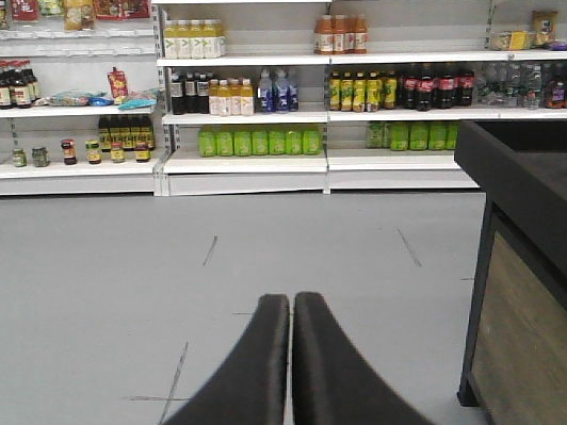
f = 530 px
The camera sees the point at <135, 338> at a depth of 1.752 m.
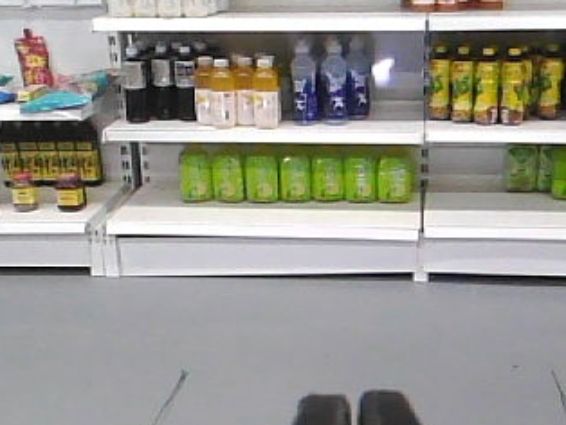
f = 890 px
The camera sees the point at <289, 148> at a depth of 2.551 m.
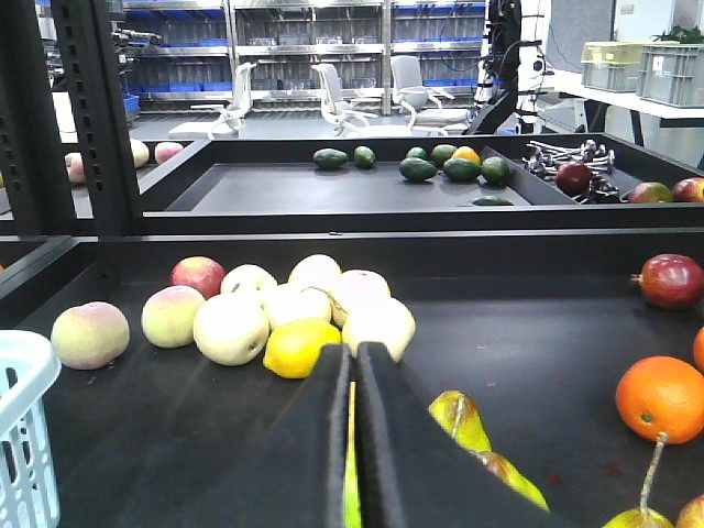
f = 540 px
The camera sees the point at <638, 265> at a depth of 0.841 m.
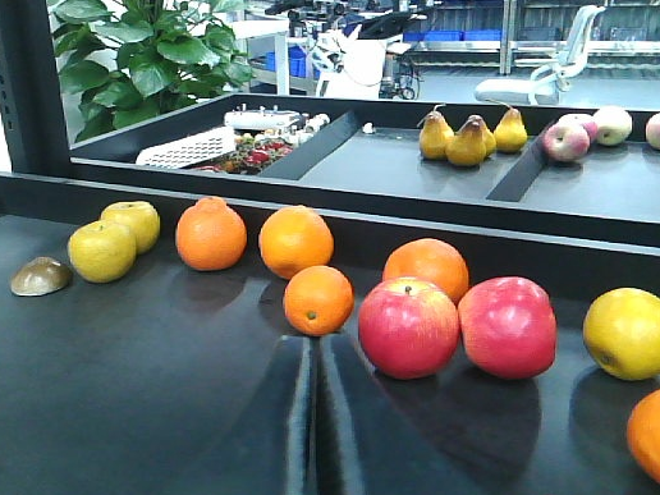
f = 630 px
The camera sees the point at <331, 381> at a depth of 0.098 m.
